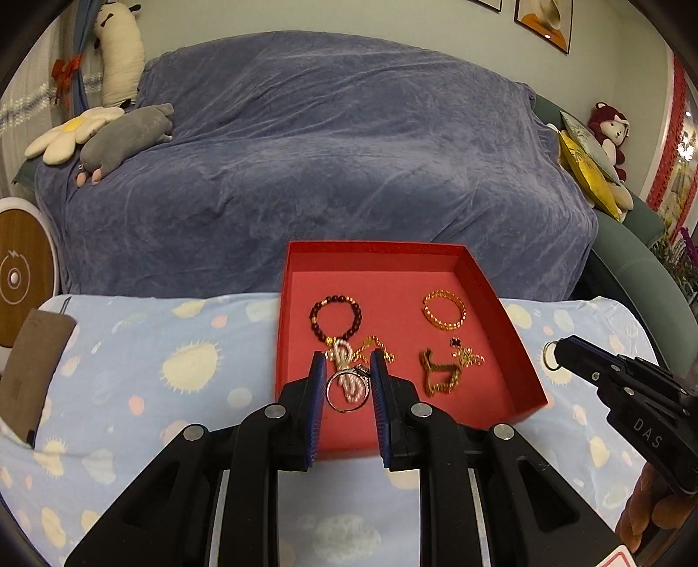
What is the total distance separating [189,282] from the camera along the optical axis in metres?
0.726

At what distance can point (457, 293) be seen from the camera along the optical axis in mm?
350

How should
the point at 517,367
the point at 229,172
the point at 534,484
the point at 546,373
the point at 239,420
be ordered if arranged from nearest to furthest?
the point at 534,484
the point at 239,420
the point at 517,367
the point at 546,373
the point at 229,172

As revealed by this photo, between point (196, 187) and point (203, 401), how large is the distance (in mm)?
600

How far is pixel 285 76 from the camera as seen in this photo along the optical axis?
760 millimetres

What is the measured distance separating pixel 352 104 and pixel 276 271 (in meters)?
0.679

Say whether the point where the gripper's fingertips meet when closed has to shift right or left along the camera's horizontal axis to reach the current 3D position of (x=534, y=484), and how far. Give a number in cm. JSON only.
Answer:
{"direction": "right", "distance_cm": 4.6}

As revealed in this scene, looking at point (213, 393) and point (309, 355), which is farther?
point (309, 355)

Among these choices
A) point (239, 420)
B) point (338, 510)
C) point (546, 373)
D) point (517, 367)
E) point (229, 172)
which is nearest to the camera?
point (338, 510)

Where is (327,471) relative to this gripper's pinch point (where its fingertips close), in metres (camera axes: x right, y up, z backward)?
(-0.019, -0.111, -0.056)

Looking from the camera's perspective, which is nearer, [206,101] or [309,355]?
[309,355]

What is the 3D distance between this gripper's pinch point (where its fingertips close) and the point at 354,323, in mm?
166

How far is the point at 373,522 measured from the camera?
0.157 meters

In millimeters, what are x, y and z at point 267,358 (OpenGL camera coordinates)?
(-83, -65, -258)

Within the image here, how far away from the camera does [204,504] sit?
46mm

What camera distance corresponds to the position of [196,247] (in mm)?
671

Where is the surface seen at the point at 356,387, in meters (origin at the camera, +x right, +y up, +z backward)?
(0.005, -0.085, -0.234)

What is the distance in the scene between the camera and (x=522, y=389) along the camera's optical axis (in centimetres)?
22.5

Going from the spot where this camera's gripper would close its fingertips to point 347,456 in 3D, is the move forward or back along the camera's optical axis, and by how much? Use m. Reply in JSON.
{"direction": "forward", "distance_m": 0.055}

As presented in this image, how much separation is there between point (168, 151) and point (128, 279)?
45.6cm

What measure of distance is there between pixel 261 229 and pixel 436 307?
1.681 feet

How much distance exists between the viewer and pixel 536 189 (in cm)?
76.6

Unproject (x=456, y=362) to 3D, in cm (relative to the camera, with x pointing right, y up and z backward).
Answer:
(11.7, -7.6, -27.5)

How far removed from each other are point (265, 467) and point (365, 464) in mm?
174

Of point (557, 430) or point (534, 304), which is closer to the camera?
point (557, 430)

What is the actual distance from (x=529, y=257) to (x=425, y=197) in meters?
0.448

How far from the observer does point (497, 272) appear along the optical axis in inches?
30.93
